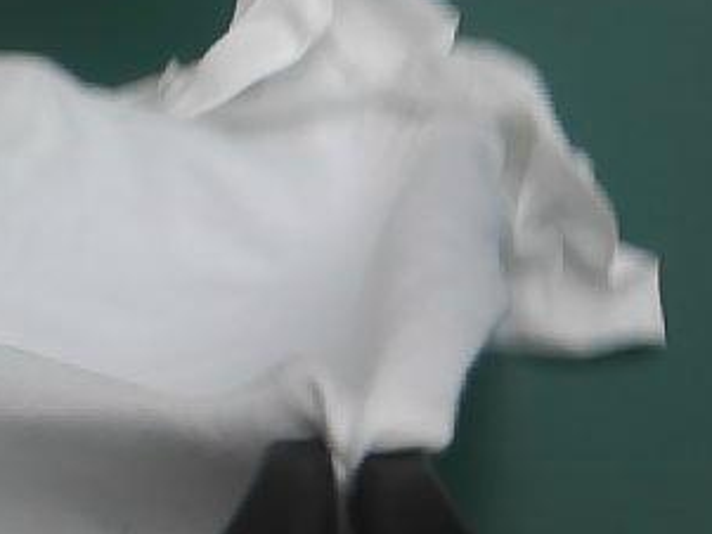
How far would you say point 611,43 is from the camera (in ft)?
2.111

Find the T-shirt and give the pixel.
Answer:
(43, 275)

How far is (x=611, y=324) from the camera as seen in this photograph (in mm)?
557

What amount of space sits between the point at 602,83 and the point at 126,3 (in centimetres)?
27.5

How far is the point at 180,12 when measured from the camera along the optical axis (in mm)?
667

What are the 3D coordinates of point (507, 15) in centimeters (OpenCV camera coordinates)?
(8.5, -14.2, 65.6)

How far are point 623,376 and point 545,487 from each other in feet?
0.217

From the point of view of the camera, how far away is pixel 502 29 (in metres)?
0.652

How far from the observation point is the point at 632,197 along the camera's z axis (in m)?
0.596

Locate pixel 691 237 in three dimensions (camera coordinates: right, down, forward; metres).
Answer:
(0.166, -0.015, 0.584)

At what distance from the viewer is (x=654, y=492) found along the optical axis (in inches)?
20.63

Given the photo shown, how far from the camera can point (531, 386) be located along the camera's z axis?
55.0cm

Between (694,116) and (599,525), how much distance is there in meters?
0.228

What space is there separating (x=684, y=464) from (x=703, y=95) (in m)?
0.206

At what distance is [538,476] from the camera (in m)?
0.529
